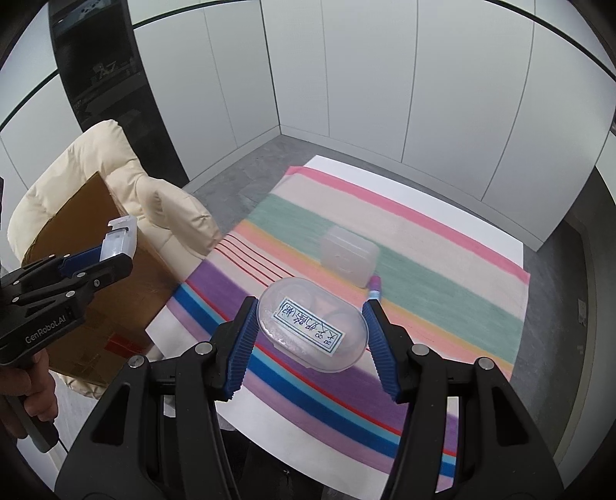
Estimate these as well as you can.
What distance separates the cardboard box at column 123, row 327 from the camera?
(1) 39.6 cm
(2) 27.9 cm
2
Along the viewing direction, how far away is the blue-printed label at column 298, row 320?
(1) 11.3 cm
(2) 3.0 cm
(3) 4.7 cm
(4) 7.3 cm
1
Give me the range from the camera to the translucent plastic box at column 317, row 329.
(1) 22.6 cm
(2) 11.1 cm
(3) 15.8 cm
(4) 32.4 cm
2
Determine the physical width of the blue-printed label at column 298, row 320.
1.3 cm
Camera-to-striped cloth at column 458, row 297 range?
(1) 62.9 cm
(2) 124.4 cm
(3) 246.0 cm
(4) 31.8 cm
4
